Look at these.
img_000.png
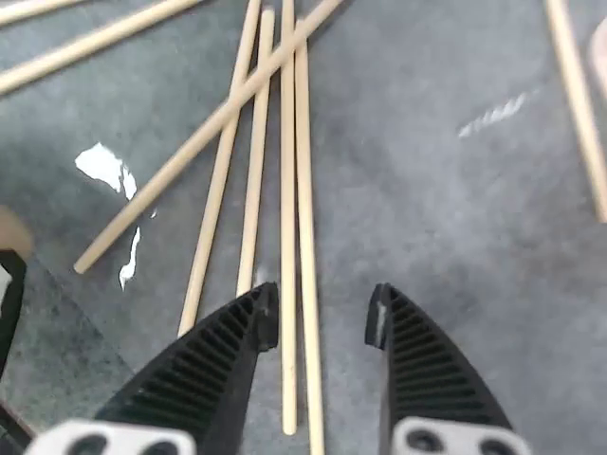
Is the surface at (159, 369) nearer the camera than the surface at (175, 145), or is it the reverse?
the surface at (159, 369)
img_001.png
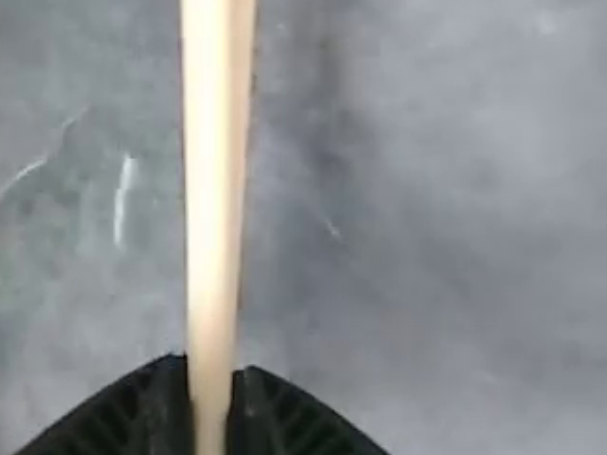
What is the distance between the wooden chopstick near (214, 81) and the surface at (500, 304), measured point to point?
2.4 in
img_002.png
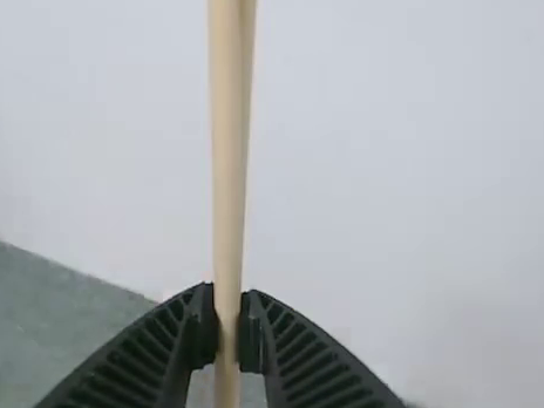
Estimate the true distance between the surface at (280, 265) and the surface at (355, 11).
8.6 in
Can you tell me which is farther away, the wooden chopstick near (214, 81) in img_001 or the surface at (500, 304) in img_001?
the surface at (500, 304) in img_001
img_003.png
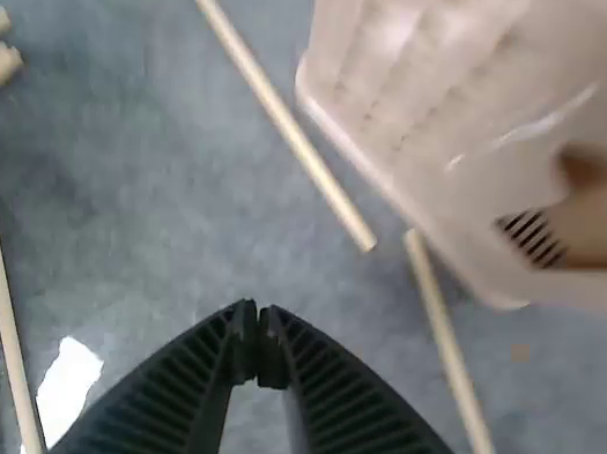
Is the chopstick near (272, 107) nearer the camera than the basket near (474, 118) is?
no
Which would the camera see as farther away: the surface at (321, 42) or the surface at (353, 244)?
the surface at (353, 244)
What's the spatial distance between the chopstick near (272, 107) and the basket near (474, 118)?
4.6 in
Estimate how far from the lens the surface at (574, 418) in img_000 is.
7.4 in
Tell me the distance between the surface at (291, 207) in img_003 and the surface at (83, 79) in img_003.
4.1 in
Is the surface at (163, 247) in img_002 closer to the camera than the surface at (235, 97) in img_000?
no
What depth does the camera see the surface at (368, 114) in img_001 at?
5.0 in
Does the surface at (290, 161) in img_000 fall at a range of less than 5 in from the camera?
no
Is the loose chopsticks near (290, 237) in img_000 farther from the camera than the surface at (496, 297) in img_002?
no
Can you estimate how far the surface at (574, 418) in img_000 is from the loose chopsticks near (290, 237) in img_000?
5.8 in
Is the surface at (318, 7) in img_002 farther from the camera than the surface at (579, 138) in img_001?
yes
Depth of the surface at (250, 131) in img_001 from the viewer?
5.0 in
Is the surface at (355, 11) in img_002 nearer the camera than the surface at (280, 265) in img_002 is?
yes
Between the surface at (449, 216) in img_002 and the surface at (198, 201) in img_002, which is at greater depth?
the surface at (198, 201) in img_002
